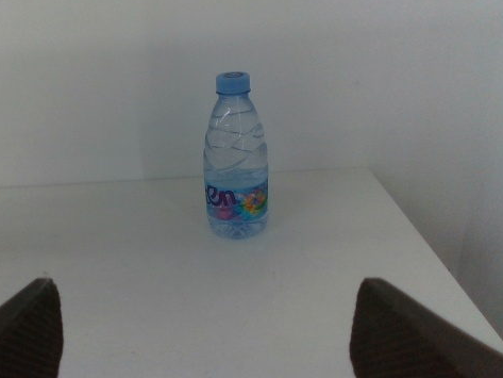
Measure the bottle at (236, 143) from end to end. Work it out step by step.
Physical size ≈ 16.5 cm
Opposite edges: (236, 72), (236, 237)
Size in pixels = 237 - 72 = 165 px
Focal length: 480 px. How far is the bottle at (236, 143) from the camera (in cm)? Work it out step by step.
Depth = focal length * physical size / size in pixels = 480 * 16.5 / 165 = 48.0 cm
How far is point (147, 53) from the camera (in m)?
0.58
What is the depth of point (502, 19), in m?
0.56
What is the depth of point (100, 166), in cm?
65.4
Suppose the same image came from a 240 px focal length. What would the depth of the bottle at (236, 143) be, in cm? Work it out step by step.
Depth = focal length * physical size / size in pixels = 240 * 16.5 / 165 = 24.0 cm
